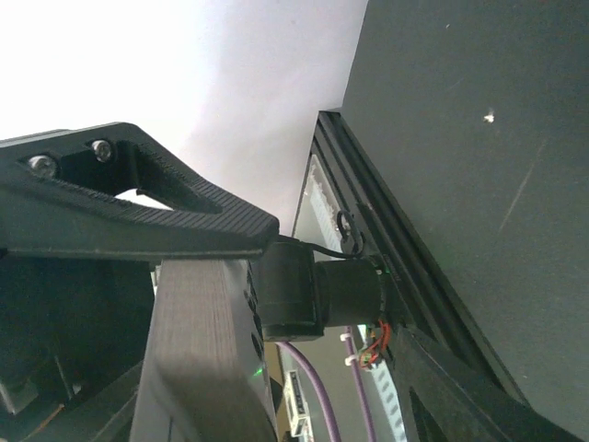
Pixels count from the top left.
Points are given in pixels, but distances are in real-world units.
Pixel [271, 334] from pixel [495, 286], distance? Answer: 16.7 cm.
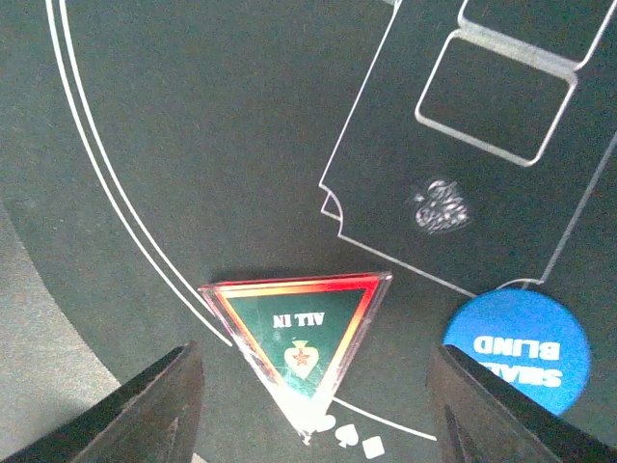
Pixel [382, 294] from pixel [215, 196], distance? Answer: 7.3 cm.
